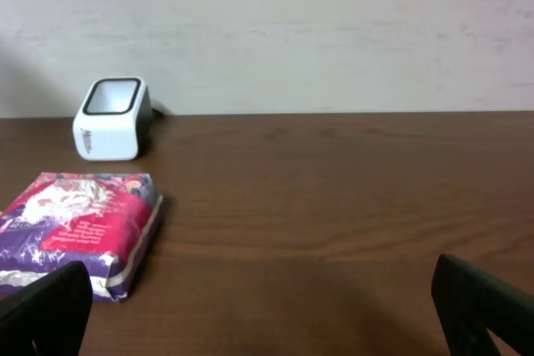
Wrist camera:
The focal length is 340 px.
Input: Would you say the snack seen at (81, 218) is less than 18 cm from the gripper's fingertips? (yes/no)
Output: No
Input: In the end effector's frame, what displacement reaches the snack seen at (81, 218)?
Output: Left by 14.5 cm / down by 8.4 cm / forward by 16.3 cm
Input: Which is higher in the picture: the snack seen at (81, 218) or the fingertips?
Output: The snack seen at (81, 218)
